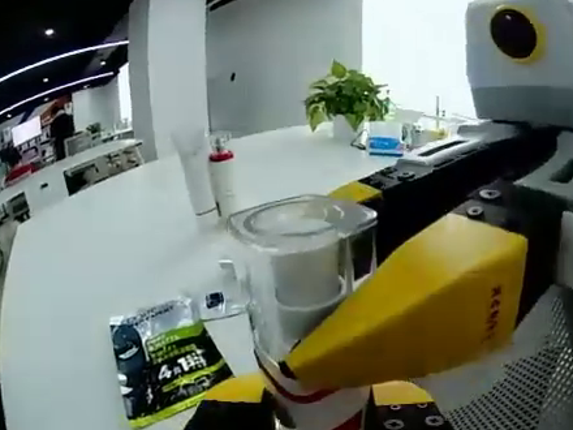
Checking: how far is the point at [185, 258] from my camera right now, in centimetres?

40.2cm

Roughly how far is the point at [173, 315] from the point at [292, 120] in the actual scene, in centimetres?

298.3cm

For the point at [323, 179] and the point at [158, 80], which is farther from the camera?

the point at [158, 80]

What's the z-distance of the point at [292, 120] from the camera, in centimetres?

301.5cm

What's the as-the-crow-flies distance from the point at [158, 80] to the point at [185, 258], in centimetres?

267.9cm

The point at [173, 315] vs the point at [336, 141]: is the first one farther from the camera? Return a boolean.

false

